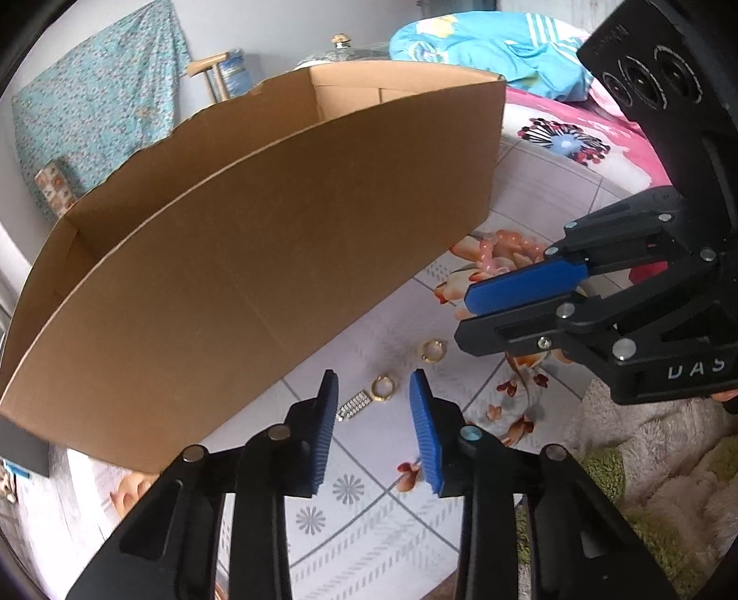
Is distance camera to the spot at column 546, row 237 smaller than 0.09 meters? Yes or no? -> No
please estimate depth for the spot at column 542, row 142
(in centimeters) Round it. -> About 26 centimeters
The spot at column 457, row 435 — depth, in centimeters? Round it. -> About 8 centimeters
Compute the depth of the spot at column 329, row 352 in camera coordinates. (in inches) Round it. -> About 6 inches
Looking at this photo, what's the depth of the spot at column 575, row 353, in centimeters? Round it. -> About 7 centimeters
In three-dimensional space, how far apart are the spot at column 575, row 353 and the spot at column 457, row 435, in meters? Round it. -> About 0.05 meters
